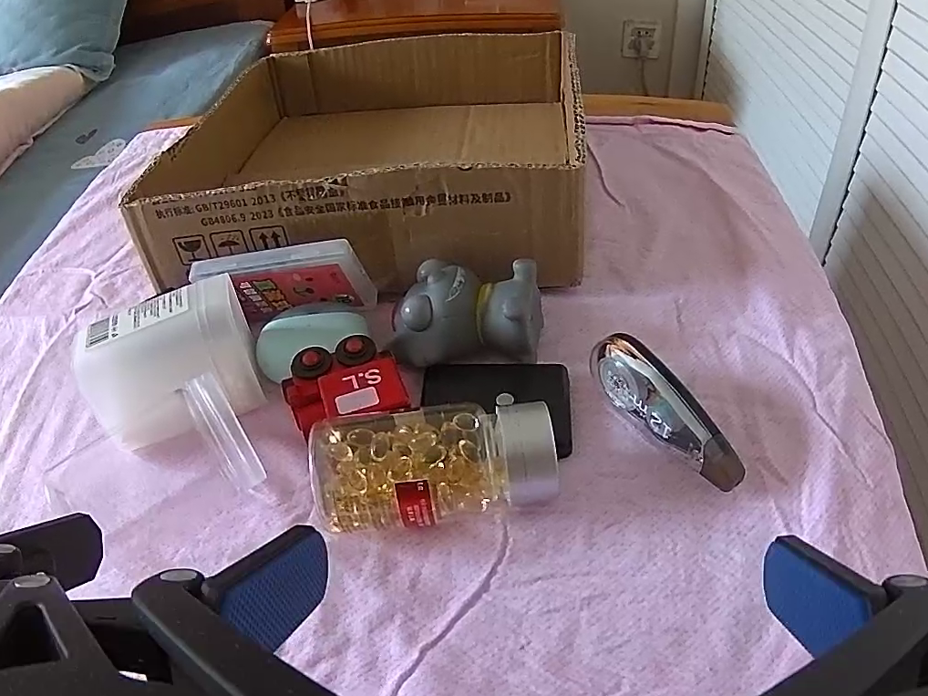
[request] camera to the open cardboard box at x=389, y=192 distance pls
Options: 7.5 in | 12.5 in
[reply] 12.5 in
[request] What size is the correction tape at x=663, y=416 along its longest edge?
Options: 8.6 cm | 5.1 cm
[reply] 8.6 cm
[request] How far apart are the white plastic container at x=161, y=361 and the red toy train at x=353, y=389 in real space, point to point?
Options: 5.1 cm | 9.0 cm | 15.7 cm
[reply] 9.0 cm
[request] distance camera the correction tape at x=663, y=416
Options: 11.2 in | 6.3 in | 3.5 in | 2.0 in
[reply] 11.2 in
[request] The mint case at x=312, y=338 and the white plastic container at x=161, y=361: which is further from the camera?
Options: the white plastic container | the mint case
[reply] the mint case
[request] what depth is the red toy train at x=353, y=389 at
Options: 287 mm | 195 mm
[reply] 287 mm
